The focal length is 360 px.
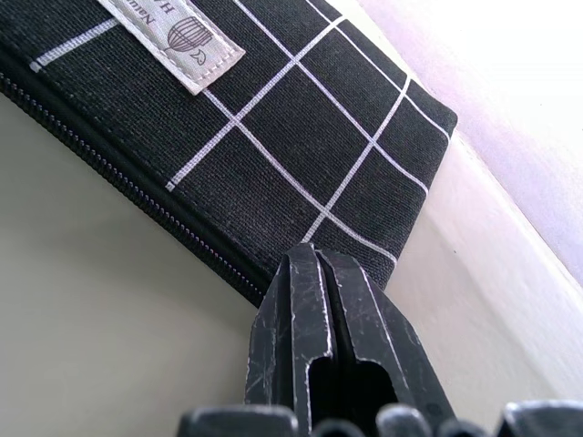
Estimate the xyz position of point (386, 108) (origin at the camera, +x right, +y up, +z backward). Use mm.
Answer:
(40, 44, -144)

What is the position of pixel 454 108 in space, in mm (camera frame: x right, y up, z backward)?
(90, 59, -192)

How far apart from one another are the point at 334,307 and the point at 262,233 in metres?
0.037

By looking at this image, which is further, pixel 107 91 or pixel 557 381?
pixel 557 381

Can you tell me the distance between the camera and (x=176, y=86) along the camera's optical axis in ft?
0.327

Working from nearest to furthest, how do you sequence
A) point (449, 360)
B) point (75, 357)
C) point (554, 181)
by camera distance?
point (75, 357)
point (449, 360)
point (554, 181)

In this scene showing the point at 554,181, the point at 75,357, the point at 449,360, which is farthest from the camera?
the point at 554,181

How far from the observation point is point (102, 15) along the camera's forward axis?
9.6 cm

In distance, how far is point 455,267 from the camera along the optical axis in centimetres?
14.1

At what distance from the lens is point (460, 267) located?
14.2cm

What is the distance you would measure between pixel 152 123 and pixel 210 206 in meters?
0.026

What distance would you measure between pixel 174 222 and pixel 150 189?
0.010 metres

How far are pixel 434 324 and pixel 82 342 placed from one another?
4.29 inches

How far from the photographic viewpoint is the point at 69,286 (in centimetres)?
8.8

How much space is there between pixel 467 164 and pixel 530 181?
0.166ft

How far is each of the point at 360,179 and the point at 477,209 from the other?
0.073 metres

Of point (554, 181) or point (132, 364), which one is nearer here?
point (132, 364)

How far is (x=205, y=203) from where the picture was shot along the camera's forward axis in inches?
3.62

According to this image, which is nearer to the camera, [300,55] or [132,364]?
[132,364]

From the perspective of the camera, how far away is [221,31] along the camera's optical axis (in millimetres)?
113

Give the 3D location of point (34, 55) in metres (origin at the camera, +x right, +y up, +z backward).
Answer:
(-0.061, 0.039, -0.085)

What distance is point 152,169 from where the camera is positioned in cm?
8.8

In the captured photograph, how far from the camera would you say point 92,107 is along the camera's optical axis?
3.39 inches
